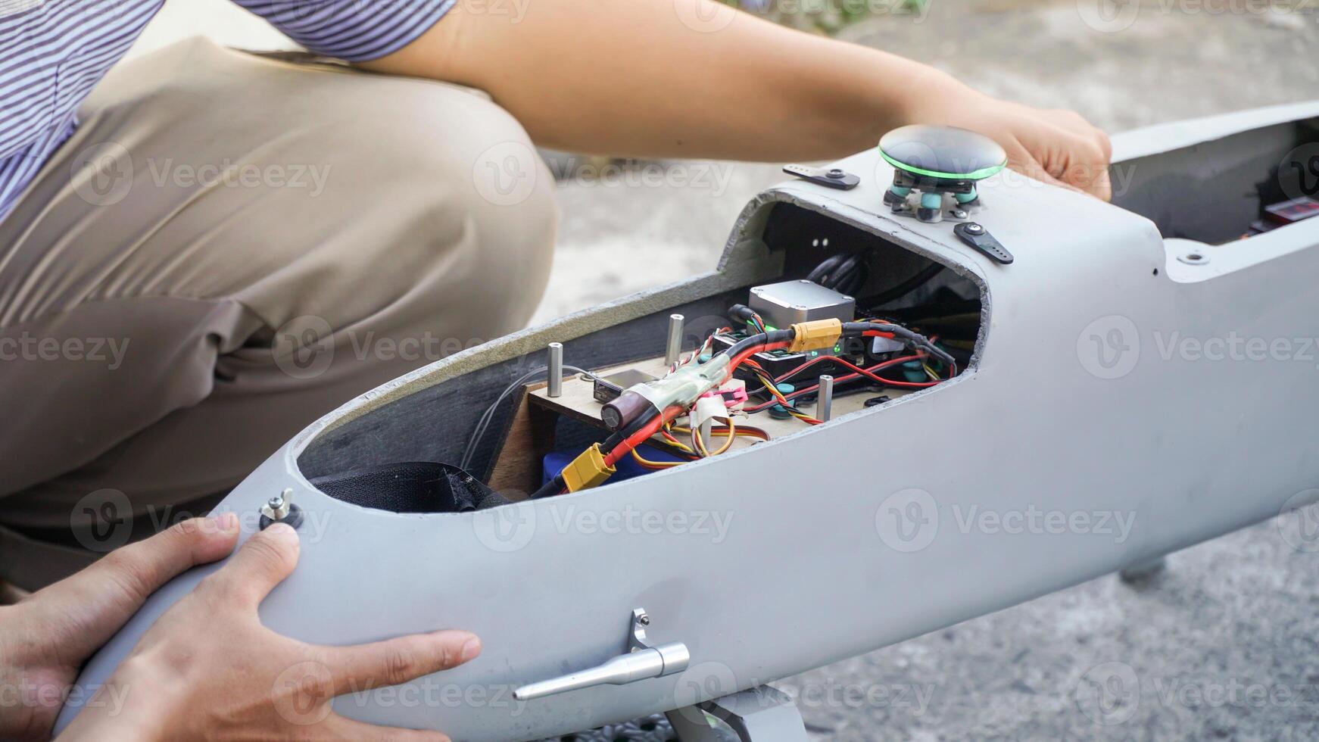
the open fuselage compartment at [631, 350] range from camera (m): 1.041
sensor-to-silver metal box distance (m): 0.993
depth to pixel [120, 215] (m): 1.111
distance from camera to pixel [306, 272] (m): 1.122
pixel [413, 224] z-depth (m): 1.140
